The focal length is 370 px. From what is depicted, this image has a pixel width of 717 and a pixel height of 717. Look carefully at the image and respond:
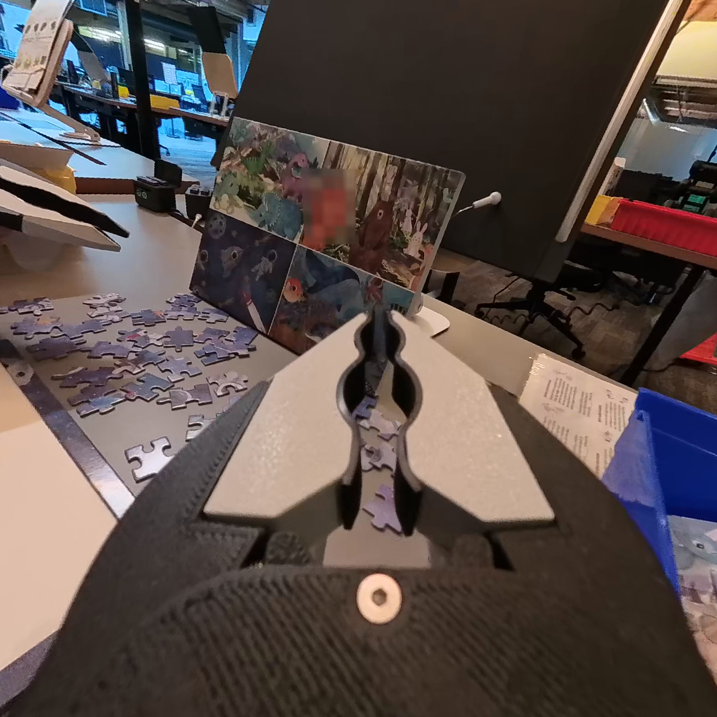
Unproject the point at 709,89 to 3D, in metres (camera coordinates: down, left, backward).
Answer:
(-3.508, -4.577, -4.323)

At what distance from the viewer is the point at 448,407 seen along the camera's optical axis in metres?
0.086

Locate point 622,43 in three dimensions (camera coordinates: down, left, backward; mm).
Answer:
(-251, -211, -267)

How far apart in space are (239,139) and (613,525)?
19.89 inches

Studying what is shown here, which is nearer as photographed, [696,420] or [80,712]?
[80,712]

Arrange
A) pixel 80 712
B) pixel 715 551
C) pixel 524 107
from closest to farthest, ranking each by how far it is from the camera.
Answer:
pixel 80 712, pixel 715 551, pixel 524 107

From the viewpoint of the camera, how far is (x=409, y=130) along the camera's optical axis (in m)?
0.359

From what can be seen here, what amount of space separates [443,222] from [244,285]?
24.9 cm

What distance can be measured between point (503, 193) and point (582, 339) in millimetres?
2397

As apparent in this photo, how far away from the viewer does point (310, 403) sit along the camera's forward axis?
89 millimetres

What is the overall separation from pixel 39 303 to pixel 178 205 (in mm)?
515

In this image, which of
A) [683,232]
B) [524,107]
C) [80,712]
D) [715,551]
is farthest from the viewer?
[683,232]

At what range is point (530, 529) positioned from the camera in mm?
62

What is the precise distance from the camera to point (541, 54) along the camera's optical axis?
29.5 centimetres

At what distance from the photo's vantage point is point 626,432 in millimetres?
253

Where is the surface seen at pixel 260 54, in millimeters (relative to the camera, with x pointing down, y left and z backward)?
(-394, 123, -467)

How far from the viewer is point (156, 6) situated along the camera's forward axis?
4.711 meters

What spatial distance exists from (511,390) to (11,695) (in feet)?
1.378

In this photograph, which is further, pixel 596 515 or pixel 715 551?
pixel 715 551

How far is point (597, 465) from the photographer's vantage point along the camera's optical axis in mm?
328

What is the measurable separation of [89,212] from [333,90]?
0.928ft

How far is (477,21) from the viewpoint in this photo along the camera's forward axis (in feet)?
1.054

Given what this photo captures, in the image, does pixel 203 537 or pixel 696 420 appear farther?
pixel 696 420
